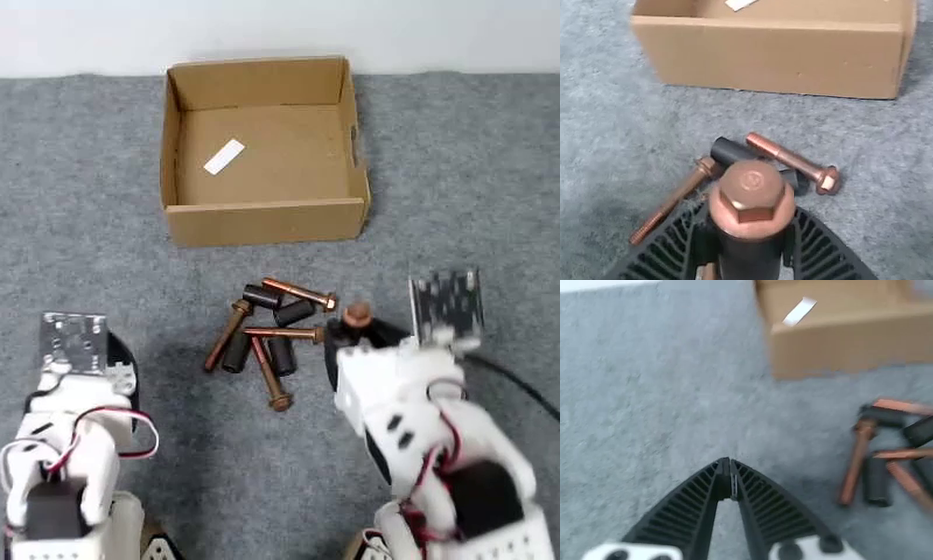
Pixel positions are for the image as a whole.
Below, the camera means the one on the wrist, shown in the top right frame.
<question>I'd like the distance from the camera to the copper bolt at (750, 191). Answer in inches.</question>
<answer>4.3 in</answer>
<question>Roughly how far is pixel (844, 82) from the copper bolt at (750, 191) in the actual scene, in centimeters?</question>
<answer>19.6 cm</answer>
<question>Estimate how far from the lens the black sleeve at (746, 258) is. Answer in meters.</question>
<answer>0.119 m</answer>
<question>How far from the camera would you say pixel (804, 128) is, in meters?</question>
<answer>0.300 m</answer>
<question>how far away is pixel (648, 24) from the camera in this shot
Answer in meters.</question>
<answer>0.293 m</answer>
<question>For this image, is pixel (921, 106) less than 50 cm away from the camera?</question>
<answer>yep</answer>
